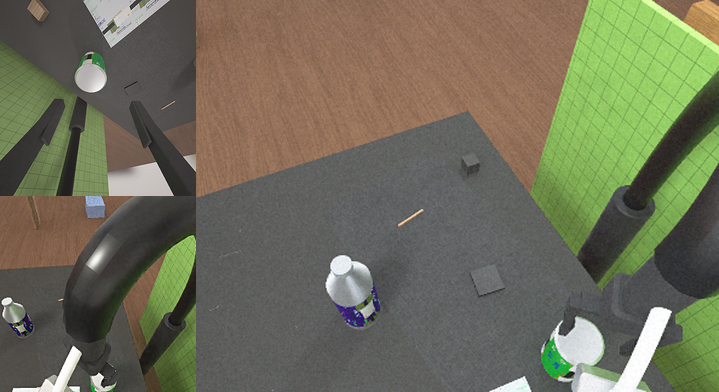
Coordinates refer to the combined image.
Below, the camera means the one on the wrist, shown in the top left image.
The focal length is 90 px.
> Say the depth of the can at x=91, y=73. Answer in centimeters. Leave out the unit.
19.1
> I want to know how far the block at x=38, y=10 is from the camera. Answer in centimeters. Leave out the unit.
18.8
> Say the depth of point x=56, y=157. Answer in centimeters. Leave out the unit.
47.8
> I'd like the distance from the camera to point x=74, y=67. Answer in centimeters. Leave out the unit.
29.5
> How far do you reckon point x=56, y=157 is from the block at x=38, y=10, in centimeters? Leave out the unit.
59.6
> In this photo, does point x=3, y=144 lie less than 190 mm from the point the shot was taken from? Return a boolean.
false
